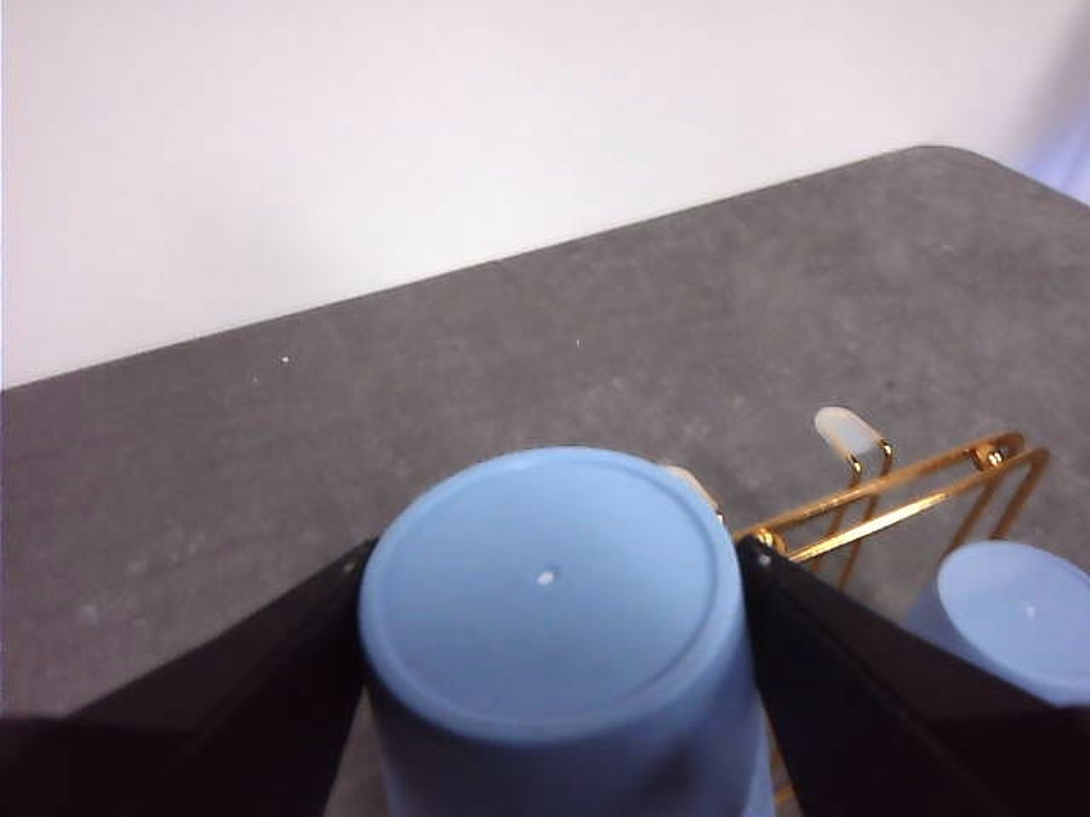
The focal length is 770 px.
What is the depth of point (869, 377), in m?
0.58
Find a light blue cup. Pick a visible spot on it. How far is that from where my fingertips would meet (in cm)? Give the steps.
Where the fingertips would meet: at (557, 565), depth ≈ 13.3 cm
Light blue cup: at (554, 613), depth ≈ 10.3 cm
Forward = object depth - fingertip depth = 10.3 - 13.3 = -3.0 cm
Right of the fingertips ≈ 0.0 cm
Down from the fingertips ≈ 0.0 cm
Straight-line distance = √(forward² + right² + down²) = √((-3.0)² + 0.0² + 0.0²) = 3.0 cm
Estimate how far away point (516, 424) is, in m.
0.54
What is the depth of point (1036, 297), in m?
0.67
